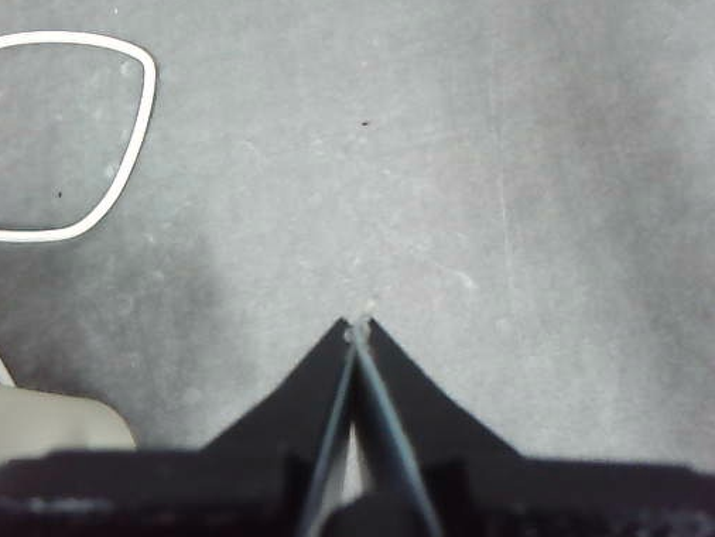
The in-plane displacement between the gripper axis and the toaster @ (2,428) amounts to 14.6 cm to the left and 10.4 cm down.
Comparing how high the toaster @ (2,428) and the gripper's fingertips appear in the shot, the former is lower.
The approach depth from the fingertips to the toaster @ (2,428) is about 9.3 cm.
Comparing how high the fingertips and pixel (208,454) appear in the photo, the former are higher.
